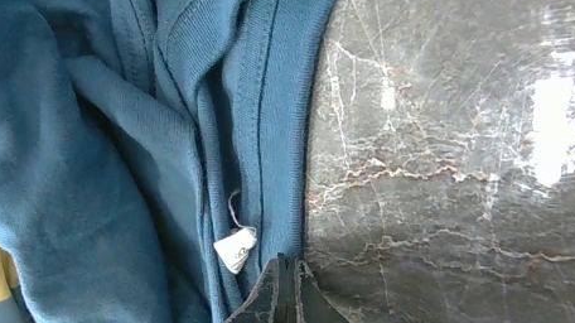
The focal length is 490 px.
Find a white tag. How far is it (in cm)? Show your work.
Location: (232, 249)
Edge pixels: (222, 260), (257, 241)
Size in the image = sqrt((257 - 222)^2 + (260 - 241)^2) = 40 px
Physical size: about 1.2 cm
Depth = focal length * physical size / size in the image = 490 * 1.2 / 40 = 14.7 cm
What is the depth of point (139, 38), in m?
0.16
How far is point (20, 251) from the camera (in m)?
0.14
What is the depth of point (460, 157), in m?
0.10
